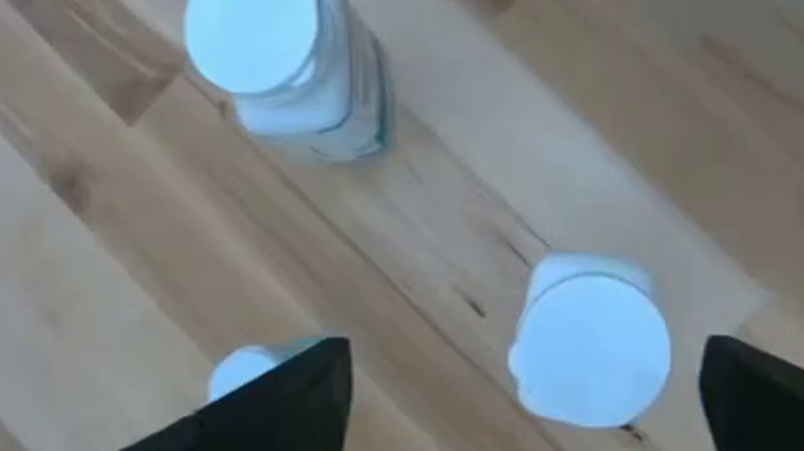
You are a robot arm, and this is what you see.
- For someone behind the camera facing the same way, is the white cap seen at [253, 6] on their right-hand side?
- No
- The white cap seen at [253, 6] should sit in the middle of the final image. Trimming is not allowed, only adding canvas: which side, right or left?
- Left
